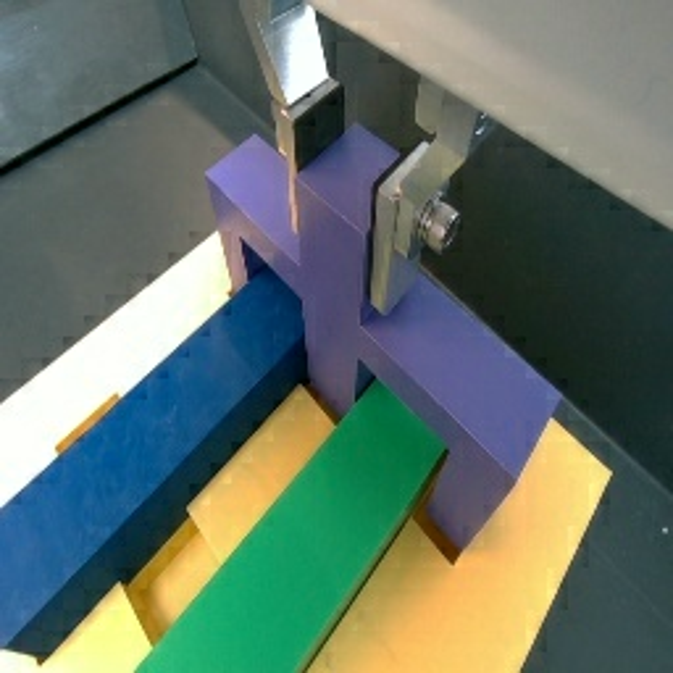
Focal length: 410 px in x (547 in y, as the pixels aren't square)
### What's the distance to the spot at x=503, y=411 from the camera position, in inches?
roughly 5 inches

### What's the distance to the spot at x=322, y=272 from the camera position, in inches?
roughly 6 inches

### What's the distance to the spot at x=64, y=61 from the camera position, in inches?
roughly 15 inches

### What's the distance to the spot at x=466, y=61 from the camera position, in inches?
roughly 3 inches

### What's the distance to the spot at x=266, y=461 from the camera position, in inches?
roughly 8 inches

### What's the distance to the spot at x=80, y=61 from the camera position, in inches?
roughly 15 inches

